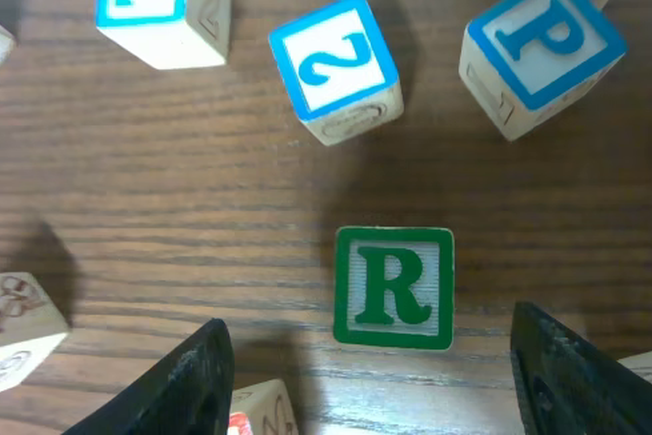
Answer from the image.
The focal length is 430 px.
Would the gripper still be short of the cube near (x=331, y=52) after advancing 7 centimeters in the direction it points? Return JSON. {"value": false}
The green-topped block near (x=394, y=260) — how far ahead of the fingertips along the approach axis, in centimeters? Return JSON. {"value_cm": 2.0}
